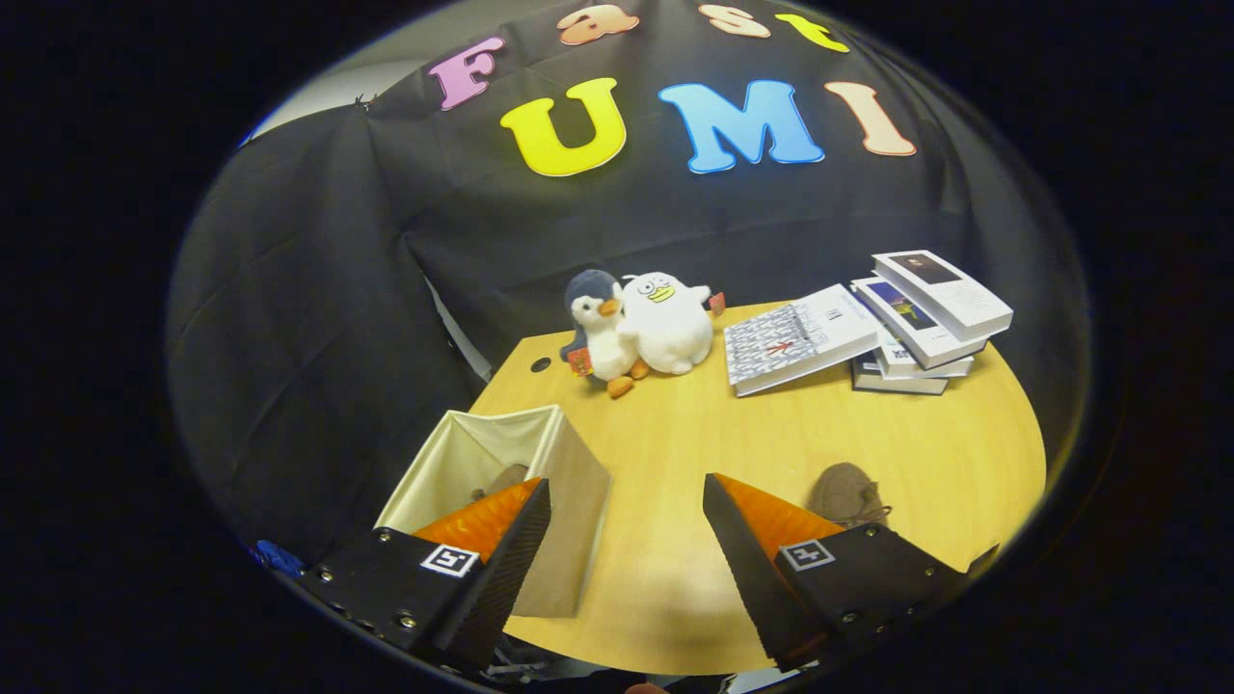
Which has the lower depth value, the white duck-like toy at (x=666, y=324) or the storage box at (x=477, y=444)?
storage box
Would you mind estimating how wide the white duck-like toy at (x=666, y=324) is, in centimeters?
15.2
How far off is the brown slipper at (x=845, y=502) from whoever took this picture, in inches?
8.8
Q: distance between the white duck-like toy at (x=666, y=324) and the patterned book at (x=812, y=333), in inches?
9.3
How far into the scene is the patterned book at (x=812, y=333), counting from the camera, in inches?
16.8
